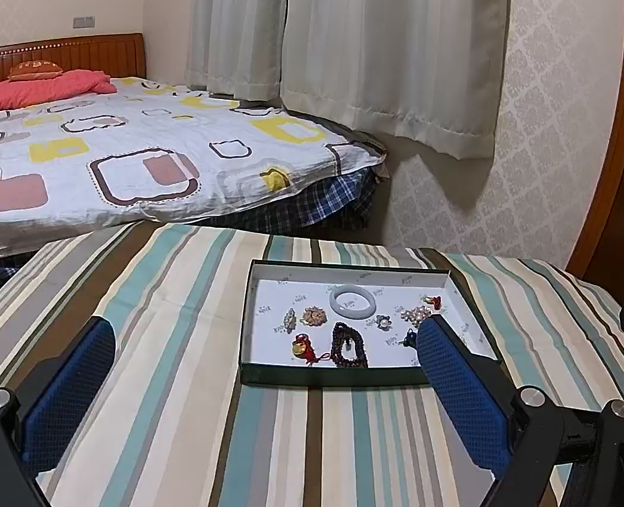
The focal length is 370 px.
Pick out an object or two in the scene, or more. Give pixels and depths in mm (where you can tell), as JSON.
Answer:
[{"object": "bed", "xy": [76, 173], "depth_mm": 716}, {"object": "striped table", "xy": [207, 459], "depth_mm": 303}, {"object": "dark bead bracelet", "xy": [349, 346]}, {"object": "shallow dark-rimmed tray", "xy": [333, 377], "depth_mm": 394}, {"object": "red charm", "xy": [301, 349], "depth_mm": 440}, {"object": "white bangle", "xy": [354, 299]}]

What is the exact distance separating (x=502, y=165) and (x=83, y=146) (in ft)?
4.038

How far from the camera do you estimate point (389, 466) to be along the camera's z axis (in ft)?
1.055

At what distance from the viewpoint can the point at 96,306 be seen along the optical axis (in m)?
0.451

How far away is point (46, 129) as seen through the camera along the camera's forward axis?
1017 mm

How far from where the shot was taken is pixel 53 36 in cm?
176.2

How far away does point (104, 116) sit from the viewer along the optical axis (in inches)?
48.09

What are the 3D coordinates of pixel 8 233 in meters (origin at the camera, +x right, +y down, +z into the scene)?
(-0.563, -0.023, 0.515)

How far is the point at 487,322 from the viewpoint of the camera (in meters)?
0.534

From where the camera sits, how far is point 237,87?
145.4 centimetres

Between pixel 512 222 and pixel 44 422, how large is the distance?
116.9 centimetres

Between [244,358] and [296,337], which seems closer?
[244,358]

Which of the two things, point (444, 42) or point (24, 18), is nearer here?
point (444, 42)

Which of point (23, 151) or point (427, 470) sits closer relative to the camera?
point (427, 470)

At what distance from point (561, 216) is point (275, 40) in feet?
4.088

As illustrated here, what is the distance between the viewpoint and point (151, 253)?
0.586 meters

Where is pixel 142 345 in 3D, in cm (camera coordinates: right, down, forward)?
(-20.5, 11.8, 41.0)

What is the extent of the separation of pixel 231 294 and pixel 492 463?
1.586 feet
